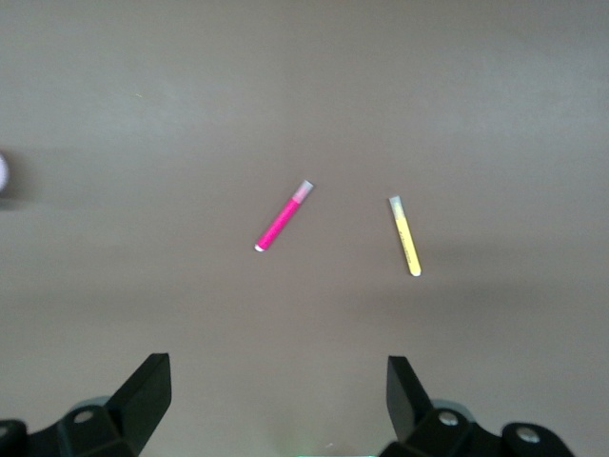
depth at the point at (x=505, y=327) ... 613 millimetres
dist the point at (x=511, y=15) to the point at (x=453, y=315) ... 461 millimetres
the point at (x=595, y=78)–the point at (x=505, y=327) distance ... 406 millimetres
